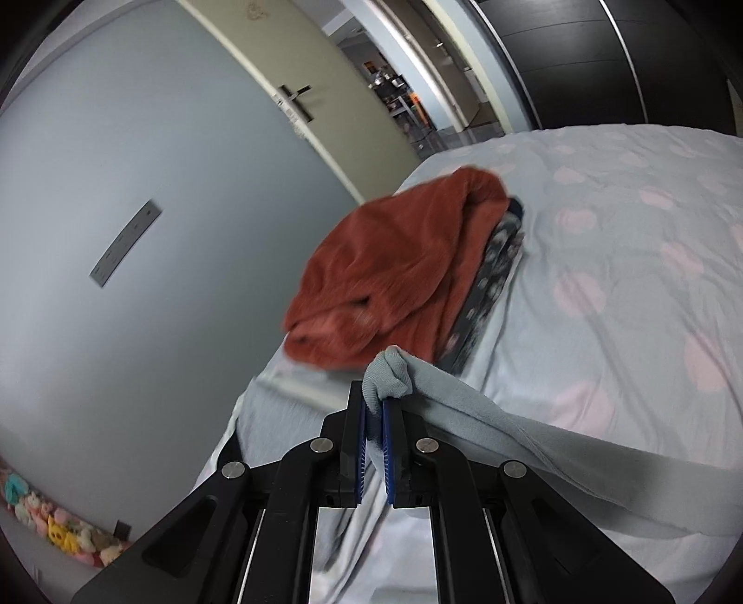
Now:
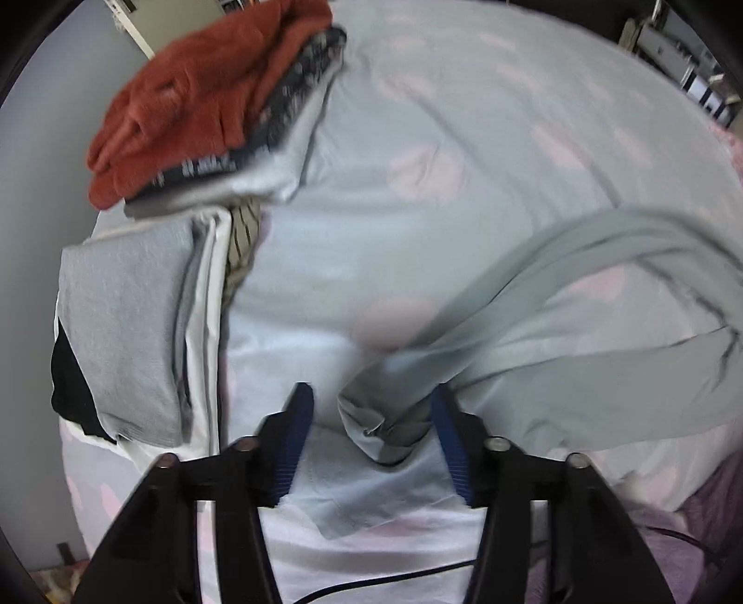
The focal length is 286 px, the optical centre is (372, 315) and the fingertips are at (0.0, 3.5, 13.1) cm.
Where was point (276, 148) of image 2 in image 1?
[459, 375]
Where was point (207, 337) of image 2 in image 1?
[370, 513]
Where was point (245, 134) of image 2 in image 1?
[434, 363]
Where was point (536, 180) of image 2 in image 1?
[675, 416]
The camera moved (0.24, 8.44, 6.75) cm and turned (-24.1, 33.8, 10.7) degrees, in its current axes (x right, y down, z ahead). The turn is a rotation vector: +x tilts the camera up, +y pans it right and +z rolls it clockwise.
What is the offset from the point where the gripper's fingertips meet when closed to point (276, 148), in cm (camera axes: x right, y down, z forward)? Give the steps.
Same point in image 1: (459, 375)
Lens distortion: too large to triangulate
Estimated depth ≈ 20.9 cm
Right of the camera ≈ -8.4 cm
Down from the camera ≈ -14.5 cm
Offset = (right, down, depth) − fingertips = (-8.4, -14.5, 20.9) − (0.0, 3.5, 13.1) = (-8.4, -18.0, 7.8) cm
Between the fingers? no
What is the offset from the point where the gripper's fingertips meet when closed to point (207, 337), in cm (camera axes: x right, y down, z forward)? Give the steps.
Same point in image 1: (370, 513)
Lens distortion: too large to triangulate
Estimated depth ≈ 20.0 cm
Right of the camera ≈ -13.1 cm
Down from the camera ≈ 1.8 cm
Offset = (right, down, depth) − fingertips = (-13.1, 1.8, 20.0) − (0.0, 3.5, 13.1) = (-13.1, -1.7, 6.9) cm
Between the fingers? no
